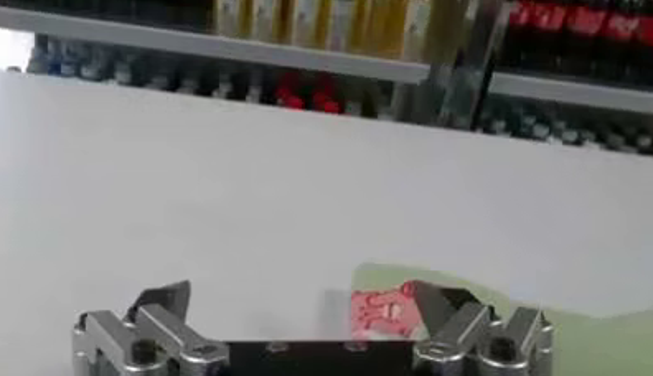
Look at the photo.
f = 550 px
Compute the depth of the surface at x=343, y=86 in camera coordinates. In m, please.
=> about 1.273 meters
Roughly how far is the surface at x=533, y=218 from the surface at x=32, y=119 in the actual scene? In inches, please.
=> about 16.6 inches
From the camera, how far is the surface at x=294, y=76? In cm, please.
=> about 121.2 centimeters
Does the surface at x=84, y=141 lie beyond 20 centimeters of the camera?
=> yes
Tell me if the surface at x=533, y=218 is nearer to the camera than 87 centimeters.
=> yes
